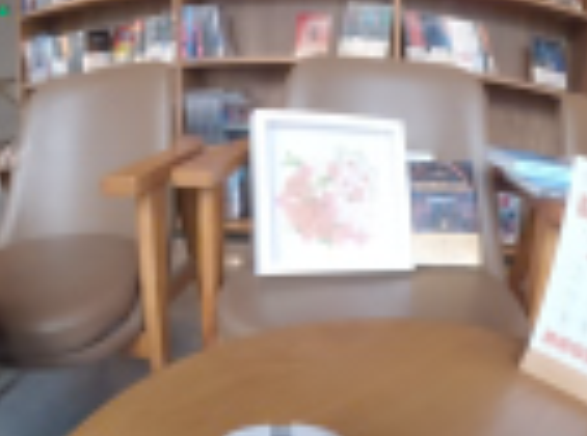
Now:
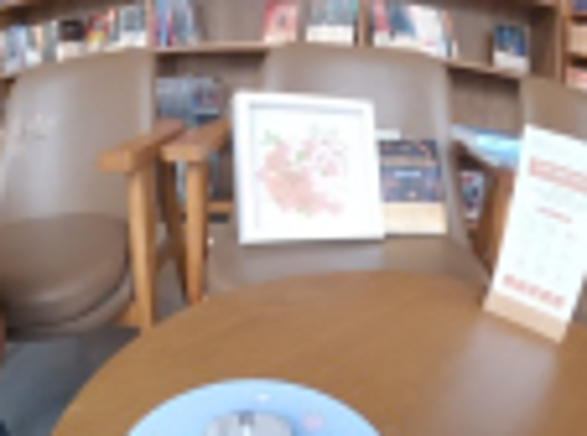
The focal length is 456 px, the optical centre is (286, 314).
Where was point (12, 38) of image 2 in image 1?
[39, 48]
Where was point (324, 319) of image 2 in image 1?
[334, 381]
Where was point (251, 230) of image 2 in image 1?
[269, 262]
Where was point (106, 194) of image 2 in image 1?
[122, 215]
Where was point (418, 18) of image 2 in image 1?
[454, 31]
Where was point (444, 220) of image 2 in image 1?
[479, 251]
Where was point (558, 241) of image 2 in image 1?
out of view
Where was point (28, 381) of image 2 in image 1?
[41, 403]
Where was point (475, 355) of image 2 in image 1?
[506, 430]
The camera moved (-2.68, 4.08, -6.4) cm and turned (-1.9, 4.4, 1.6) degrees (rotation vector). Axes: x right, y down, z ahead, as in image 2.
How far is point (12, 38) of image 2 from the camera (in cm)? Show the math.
In image 1: (39, 48)
Lens distortion: too large to triangulate
Depth ≈ 152.3 cm
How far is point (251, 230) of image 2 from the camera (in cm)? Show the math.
In image 1: (269, 262)
Lens distortion: small
Without the rotation = (269, 262) rotated by (1.9, -4.4, -1.6) degrees = (232, 247)
Shift in x = 232 - 251 = -19 px
Pixels from centre = 232 - 286 = -54 px
Depth = (focal length × move right - pixels from centre × move ahead) / shift = (456 × (-2.68) - (-54) × (-6.4)) / (-19) = (-1222.08 - 345.6) / (-19) = -1567.68 / (-19) = 82.5 cm
